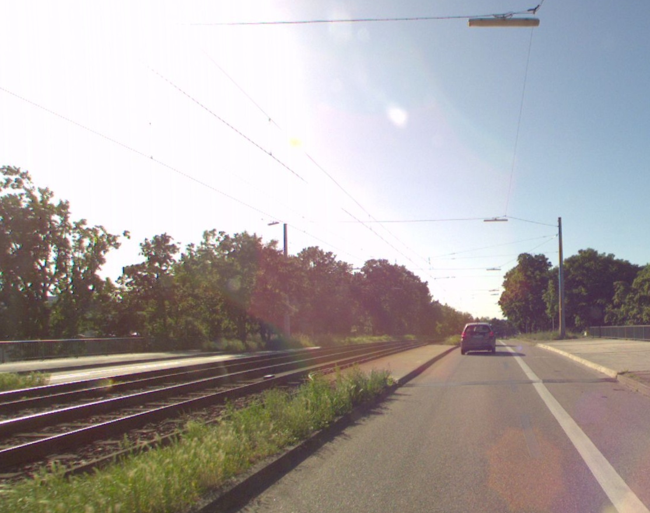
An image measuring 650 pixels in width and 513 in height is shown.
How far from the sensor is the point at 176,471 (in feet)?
16.8

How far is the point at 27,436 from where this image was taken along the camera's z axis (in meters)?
8.11

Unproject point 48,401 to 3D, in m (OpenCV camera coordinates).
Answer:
(-4.55, 2.56, 11.30)

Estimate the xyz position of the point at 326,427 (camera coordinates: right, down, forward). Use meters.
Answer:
(0.07, 2.32, 7.88)

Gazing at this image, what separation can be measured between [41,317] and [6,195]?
13.3 m

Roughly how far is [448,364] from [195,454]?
15.1 meters

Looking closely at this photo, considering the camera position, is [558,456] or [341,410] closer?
[558,456]

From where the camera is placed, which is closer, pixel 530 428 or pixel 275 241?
pixel 530 428

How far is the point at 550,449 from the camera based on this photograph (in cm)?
605

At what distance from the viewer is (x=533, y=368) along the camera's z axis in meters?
16.4

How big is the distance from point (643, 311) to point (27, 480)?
143ft

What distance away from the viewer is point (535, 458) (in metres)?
5.64

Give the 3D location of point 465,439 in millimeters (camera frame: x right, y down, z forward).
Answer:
(1800, 2319, 6910)

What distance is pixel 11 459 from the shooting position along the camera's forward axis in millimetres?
6276

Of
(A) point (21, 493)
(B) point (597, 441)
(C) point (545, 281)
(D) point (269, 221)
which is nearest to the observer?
(A) point (21, 493)

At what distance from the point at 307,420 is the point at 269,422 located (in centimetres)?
51

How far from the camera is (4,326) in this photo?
2444 inches

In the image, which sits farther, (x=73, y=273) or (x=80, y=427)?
(x=73, y=273)

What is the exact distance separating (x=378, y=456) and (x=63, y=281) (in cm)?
6719

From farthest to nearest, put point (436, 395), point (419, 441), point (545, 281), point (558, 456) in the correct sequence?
point (545, 281) → point (436, 395) → point (419, 441) → point (558, 456)

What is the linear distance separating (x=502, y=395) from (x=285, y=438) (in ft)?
18.4

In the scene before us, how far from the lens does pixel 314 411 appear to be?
27.2 ft

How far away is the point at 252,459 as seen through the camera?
6.08 metres
